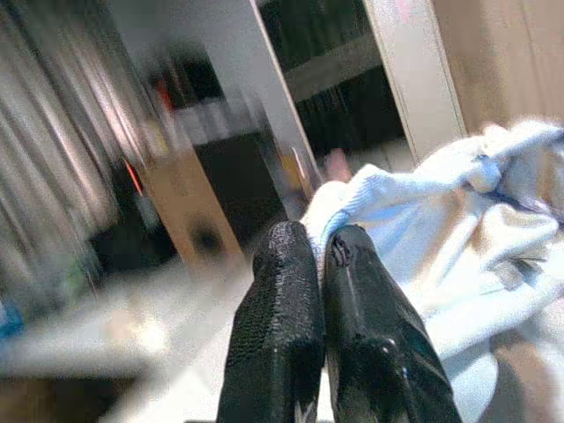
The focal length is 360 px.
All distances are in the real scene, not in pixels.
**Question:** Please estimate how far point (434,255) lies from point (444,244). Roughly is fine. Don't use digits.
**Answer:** Seven millimetres

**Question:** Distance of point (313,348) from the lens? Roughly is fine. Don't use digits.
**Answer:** Fifty-nine millimetres

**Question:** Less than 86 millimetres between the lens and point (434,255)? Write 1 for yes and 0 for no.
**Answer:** 0

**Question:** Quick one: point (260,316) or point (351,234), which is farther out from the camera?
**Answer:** Point (351,234)

